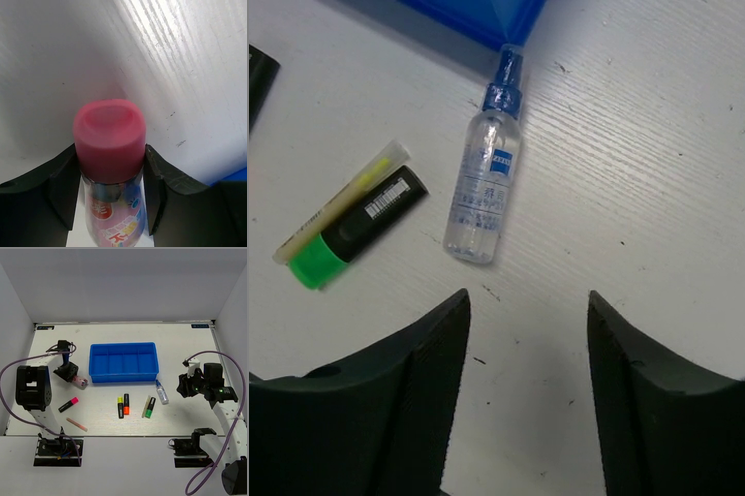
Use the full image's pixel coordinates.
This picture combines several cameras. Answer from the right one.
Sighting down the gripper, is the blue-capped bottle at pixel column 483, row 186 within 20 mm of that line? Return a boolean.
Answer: false
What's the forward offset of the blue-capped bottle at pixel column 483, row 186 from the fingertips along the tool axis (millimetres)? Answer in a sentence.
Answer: The forward distance from the fingertips along the gripper's axis to the blue-capped bottle at pixel column 483, row 186 is 99 mm.
